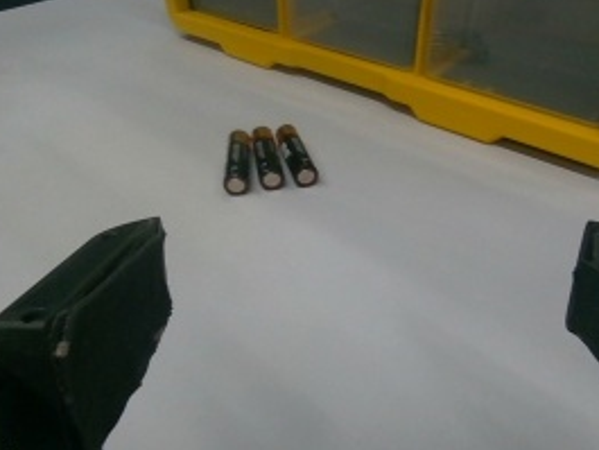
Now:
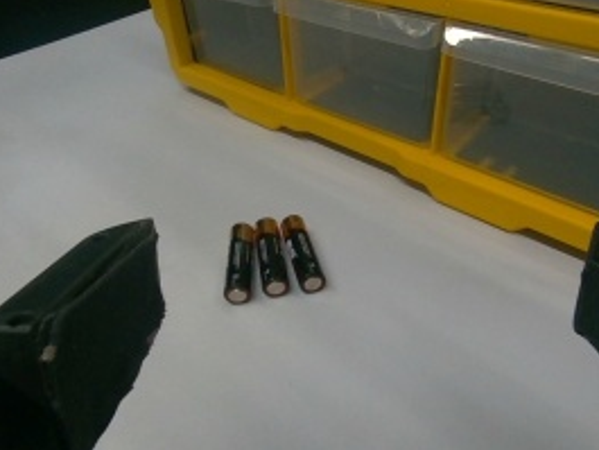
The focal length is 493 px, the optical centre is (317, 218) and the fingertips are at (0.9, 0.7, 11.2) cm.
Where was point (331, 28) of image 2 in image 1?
out of view
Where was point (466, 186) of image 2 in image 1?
[448, 100]
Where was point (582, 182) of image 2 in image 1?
[552, 88]
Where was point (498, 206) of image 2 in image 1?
[476, 117]
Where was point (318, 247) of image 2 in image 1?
[311, 150]
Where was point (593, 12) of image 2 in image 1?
out of view
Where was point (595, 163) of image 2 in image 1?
[563, 67]
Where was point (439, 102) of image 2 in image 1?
[423, 21]
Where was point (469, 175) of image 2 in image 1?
[450, 91]
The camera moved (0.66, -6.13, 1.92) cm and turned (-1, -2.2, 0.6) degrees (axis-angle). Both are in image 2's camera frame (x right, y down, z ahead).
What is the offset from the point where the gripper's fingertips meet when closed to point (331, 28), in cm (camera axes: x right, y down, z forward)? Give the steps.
Match in image 1: out of view, so can't triangulate
Depth ≈ 30.7 cm
Right of the camera = (x − centre x) × depth ÷ focal length = (331 − 317) × 30.7 ÷ 493 = 0.9 cm
Down from the camera = (y − centre y) × depth ÷ focal length = (28 − 218) × 30.7 ÷ 493 = -11.8 cm
Offset = (right, down, depth) − fingertips = (0.9, -11.8, 30.7) − (0.9, 0.7, 11.2) = (0.0, -12.5, 19.5) cm
Between the fingers? no
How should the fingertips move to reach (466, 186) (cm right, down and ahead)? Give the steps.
Match in image 1: (448, 100)
Lens distortion: small
With the camera's turn undone = (448, 100) rotated by (1, 2.2, -0.6) degrees = (468, 88)
Parallax in y = 88 − 186 = -98 px
Pixels from centre = 88 − 218 = -130 px
Depth = (focal length × move down − pixels from centre × move ahead) ÷ parallax = (493 × (-6.13) − (-130) × 1.92) ÷ (-98) = (-3022.09 − (-249.6)) ÷ (-98) = -2772.49 ÷ (-98) = 28.3 cm
Right of the camera = (x − centre x) × depth ÷ focal length = (466 − 317) × 28.3 ÷ 493 = 8.6 cm
Down from the camera = (y − centre y) × depth ÷ focal length = (186 − 218) × 28.3 ÷ 493 = -1.8 cm
Offset = (right, down, depth) − fingertips = (8.6, -1.8, 28.3) − (0.9, 0.7, 11.2) = (7.7, -2.5, 17.1) cm
Between the fingers? no
